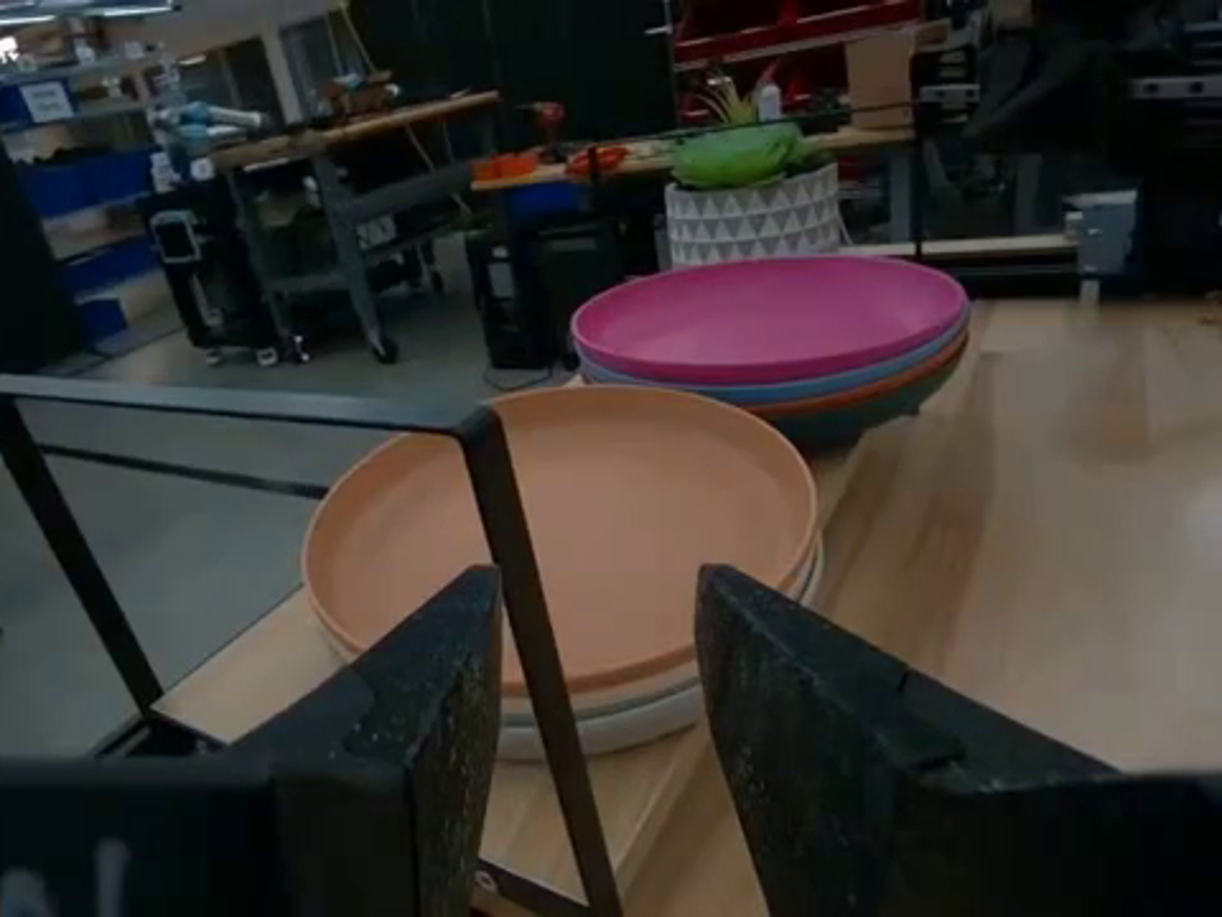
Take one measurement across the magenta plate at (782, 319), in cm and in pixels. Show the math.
True size: about 19.5 cm
Edge pixels: (573, 333), (962, 310)
Size in pixels = sqrt((962 - 573)^2 + (333 - 310)^2) = 390 px
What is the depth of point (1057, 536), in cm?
37.7
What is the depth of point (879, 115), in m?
2.457
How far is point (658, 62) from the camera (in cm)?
452.5
